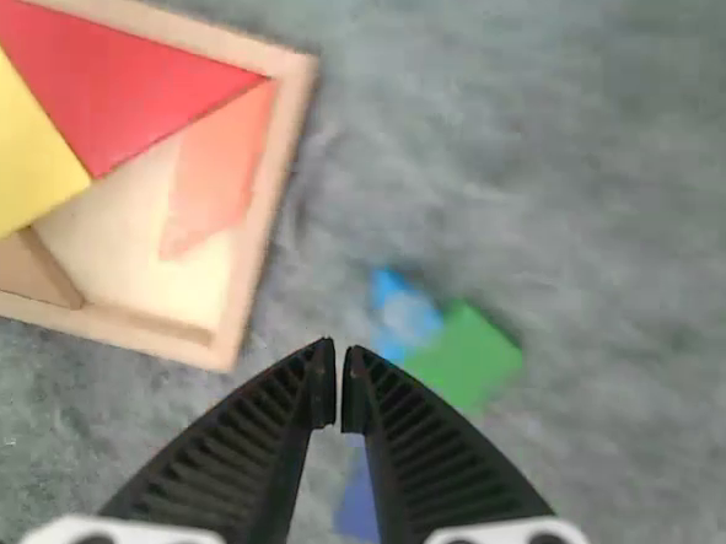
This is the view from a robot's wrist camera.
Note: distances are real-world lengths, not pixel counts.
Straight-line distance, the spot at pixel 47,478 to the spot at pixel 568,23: 278 millimetres.
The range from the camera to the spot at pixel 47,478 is 249 millimetres.
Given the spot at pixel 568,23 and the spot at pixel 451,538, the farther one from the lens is the spot at pixel 568,23.
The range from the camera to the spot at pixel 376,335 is 221 millimetres.
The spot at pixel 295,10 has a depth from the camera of 184 millimetres.
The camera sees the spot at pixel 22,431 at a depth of 242 millimetres.
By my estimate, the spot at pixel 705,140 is 192 millimetres from the camera.
